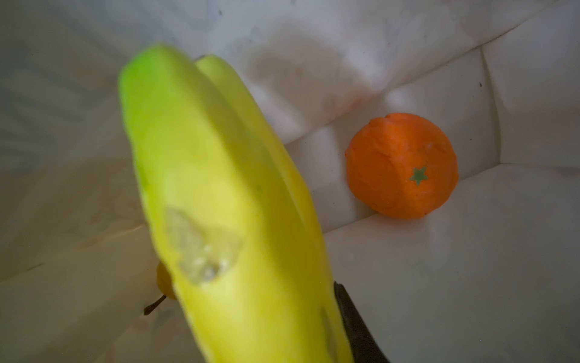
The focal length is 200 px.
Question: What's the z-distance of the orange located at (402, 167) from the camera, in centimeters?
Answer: 12.7 centimeters

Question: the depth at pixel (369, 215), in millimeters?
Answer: 180 millimeters

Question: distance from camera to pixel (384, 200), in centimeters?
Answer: 14.1 centimeters

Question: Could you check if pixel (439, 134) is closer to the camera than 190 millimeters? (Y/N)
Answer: Y

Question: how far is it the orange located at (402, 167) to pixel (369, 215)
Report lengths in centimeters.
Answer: 6.5 centimeters

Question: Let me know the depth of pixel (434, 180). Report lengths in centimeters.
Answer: 12.8 centimeters

